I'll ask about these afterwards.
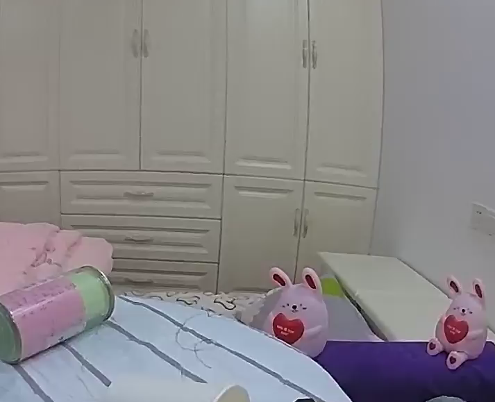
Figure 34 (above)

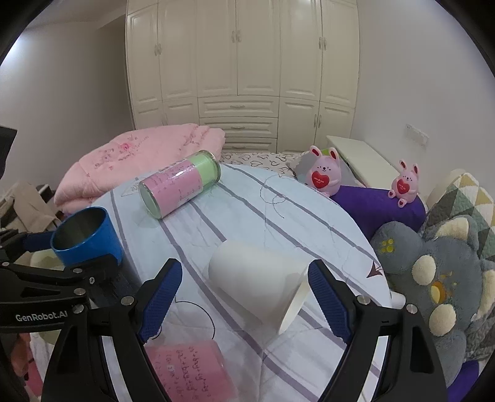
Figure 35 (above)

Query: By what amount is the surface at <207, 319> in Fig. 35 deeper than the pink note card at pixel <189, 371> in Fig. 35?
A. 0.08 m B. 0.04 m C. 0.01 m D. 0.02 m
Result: A
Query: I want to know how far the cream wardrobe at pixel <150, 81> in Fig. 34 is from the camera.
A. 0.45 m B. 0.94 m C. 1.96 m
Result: C
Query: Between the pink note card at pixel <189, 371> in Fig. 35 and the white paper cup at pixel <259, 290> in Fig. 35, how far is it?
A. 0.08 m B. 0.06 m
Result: A
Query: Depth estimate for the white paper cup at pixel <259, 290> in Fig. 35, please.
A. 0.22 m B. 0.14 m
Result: B
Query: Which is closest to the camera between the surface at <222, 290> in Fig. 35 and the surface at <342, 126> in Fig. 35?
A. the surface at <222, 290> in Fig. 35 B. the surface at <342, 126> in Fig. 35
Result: A
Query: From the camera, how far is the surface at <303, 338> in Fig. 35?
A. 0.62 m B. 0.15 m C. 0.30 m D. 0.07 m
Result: B
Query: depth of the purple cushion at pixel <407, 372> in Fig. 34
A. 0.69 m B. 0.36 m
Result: A
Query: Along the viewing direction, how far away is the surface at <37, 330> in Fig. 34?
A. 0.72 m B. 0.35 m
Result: B
